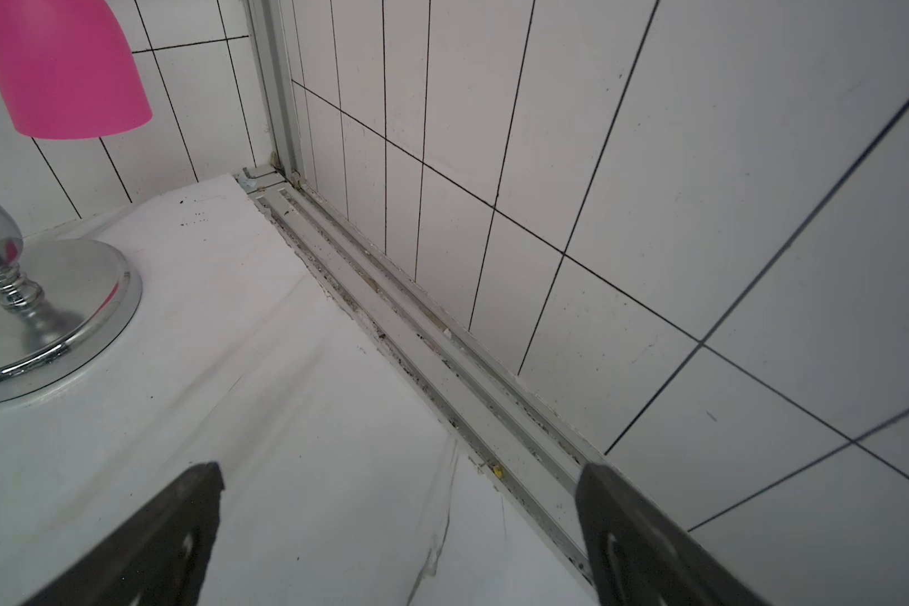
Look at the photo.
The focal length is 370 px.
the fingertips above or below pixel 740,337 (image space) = below
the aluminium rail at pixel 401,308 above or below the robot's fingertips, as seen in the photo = above
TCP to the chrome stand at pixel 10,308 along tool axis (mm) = 176
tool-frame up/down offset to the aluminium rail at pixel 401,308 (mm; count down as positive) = 98
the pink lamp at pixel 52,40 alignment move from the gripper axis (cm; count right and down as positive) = -22, -10
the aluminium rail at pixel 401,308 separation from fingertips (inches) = 10
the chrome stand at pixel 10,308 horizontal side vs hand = left
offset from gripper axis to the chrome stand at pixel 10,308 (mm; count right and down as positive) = -297, 62
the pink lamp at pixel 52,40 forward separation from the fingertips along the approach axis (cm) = 20
